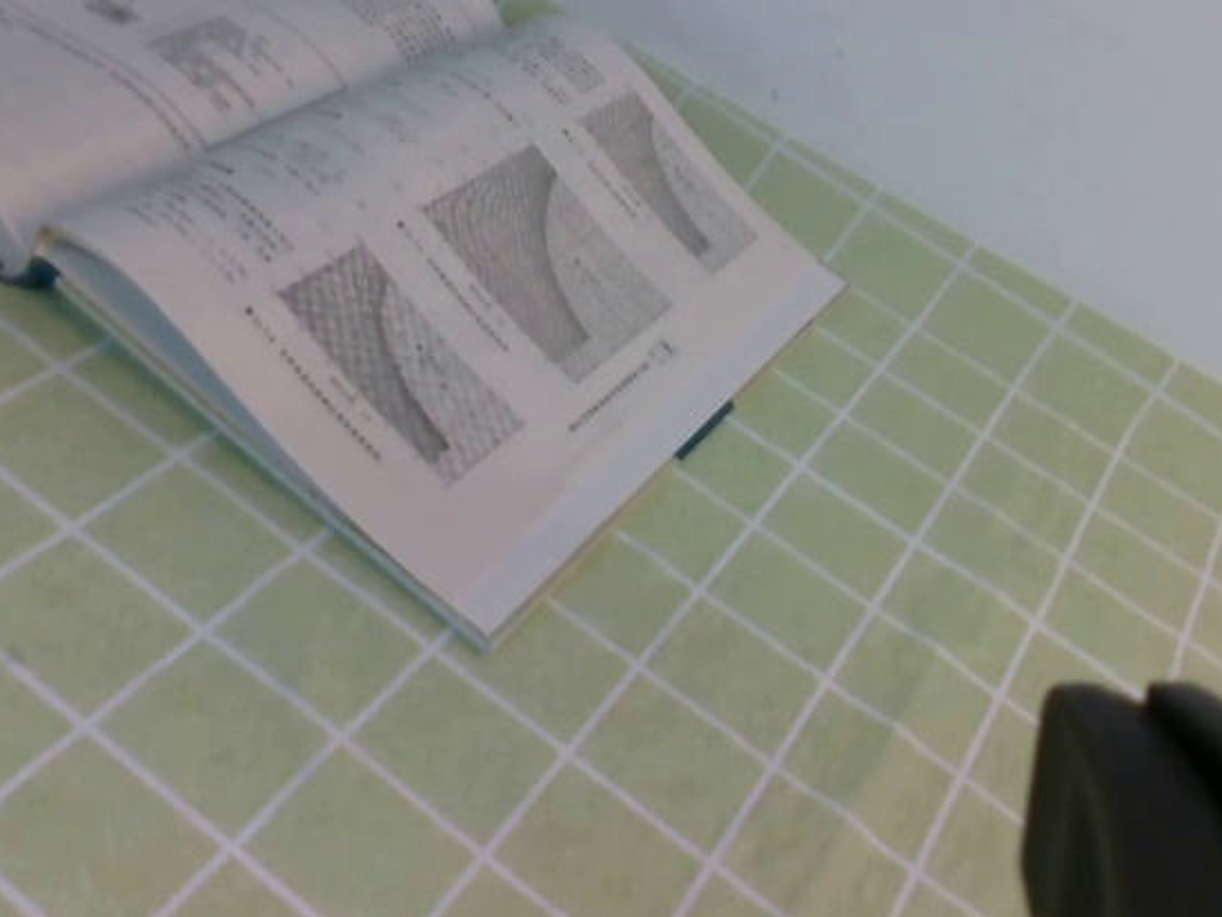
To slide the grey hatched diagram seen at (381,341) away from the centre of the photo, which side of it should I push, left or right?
Right
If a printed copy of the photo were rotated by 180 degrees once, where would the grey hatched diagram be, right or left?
Right
